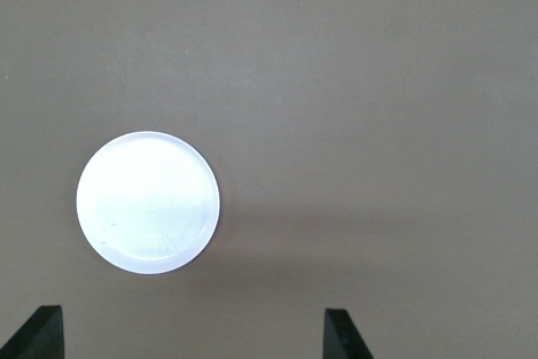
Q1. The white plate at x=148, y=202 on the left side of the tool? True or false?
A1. true

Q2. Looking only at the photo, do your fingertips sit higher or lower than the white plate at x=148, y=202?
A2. lower

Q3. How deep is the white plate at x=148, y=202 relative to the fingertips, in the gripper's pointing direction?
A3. approx. 0.414 meters

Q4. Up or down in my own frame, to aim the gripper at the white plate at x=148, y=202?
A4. down

